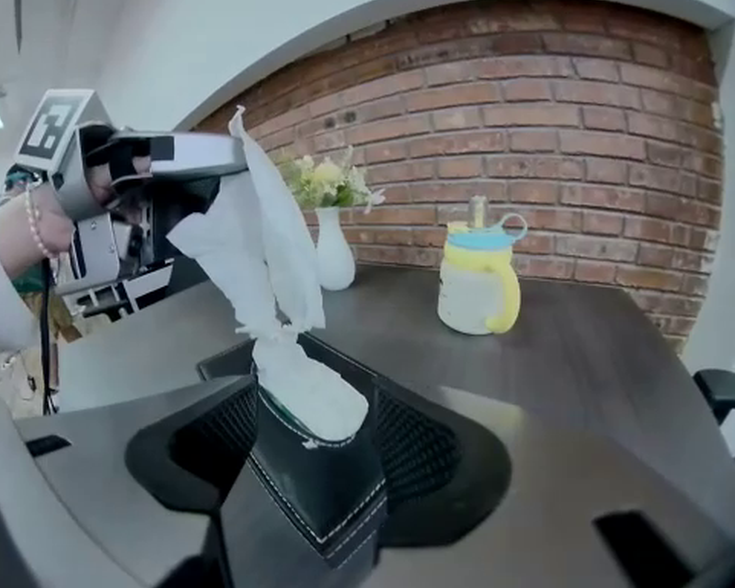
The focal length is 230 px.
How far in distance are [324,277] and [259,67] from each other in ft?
2.255

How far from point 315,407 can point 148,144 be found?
0.718 feet

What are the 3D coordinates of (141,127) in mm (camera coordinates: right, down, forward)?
(-1346, -1002, 748)

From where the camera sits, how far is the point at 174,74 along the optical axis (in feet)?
1.658

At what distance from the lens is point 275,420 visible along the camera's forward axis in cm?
15.3

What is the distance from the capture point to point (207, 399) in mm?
60

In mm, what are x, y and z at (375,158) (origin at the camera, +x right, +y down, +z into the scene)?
(33, -374, 575)

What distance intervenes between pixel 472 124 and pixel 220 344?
2.409 ft

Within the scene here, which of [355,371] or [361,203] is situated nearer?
[355,371]

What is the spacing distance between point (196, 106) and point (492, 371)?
1196 mm

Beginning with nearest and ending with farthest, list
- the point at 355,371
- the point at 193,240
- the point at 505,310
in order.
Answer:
the point at 193,240 < the point at 355,371 < the point at 505,310

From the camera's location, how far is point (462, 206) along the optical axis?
55.4cm

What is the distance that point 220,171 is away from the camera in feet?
0.416

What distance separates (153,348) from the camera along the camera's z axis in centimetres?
34.5

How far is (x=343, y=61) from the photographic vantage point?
18.06 inches

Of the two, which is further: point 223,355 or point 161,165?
point 223,355

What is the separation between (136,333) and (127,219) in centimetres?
48.4

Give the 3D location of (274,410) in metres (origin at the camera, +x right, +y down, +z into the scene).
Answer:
(-0.068, 0.092, 0.161)

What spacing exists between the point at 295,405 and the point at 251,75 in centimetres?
89.4

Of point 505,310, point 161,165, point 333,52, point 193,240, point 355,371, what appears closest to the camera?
point 161,165

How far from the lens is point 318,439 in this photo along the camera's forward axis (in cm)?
14.2

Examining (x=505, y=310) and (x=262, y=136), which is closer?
(x=505, y=310)

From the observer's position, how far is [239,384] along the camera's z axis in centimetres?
7.8
